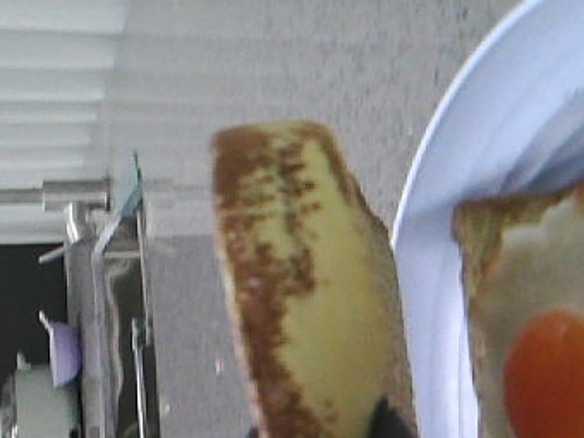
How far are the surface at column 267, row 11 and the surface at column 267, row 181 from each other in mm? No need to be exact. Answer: 402 millimetres
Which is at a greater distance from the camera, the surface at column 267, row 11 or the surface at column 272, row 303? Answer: the surface at column 267, row 11
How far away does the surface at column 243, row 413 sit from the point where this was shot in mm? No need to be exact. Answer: 564 millimetres
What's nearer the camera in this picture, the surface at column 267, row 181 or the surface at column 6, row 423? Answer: the surface at column 267, row 181
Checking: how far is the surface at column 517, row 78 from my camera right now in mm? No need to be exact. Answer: 212 millimetres
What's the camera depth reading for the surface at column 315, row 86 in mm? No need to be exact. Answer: 424 millimetres
